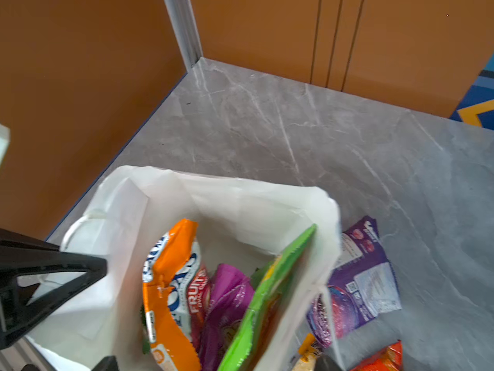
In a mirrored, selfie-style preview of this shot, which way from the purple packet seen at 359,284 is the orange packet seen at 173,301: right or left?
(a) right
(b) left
a
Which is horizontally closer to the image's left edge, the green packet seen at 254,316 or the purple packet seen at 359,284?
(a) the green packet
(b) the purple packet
a
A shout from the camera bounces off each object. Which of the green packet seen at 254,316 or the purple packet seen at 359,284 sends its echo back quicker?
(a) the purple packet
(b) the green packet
b
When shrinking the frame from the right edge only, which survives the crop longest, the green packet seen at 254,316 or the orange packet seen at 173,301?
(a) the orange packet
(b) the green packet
a
